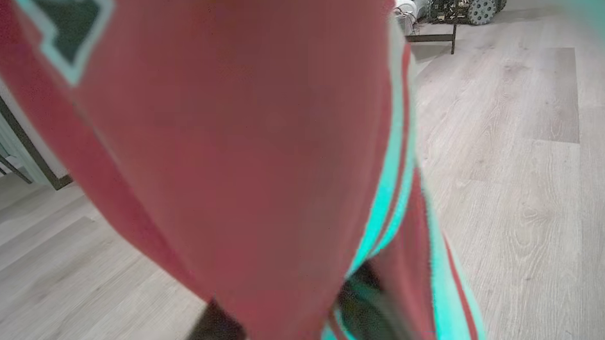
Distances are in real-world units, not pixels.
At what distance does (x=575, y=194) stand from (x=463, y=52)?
60.81 inches

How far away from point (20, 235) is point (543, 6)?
13.355ft

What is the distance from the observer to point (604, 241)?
2.268 ft

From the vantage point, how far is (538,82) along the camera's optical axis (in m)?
1.510

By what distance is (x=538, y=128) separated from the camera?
1153 millimetres

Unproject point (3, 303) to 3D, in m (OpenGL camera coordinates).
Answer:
(-0.847, -0.378, -0.851)

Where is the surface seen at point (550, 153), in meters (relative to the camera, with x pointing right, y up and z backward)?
(0.774, 0.049, -1.008)

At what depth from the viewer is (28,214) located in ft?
4.257

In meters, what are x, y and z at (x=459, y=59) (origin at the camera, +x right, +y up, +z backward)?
(0.943, 0.656, -1.981)

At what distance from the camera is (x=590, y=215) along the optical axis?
76.6 centimetres

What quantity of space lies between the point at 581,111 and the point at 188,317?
4.901ft

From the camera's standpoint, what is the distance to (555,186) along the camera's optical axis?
0.874 meters

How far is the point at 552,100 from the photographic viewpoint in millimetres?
1323

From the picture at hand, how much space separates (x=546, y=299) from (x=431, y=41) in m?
2.048

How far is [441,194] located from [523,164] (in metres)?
0.299

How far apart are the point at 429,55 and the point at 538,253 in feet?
5.911

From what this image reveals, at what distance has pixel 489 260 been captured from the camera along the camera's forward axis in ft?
2.302

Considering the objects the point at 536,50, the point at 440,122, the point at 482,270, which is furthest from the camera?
the point at 536,50

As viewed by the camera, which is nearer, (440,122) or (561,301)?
(561,301)

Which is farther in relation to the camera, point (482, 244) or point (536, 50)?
point (536, 50)

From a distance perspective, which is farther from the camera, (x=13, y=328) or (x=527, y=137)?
(x=527, y=137)

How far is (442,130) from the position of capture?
1.259 m

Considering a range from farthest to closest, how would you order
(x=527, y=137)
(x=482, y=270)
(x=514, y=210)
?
(x=527, y=137) → (x=514, y=210) → (x=482, y=270)
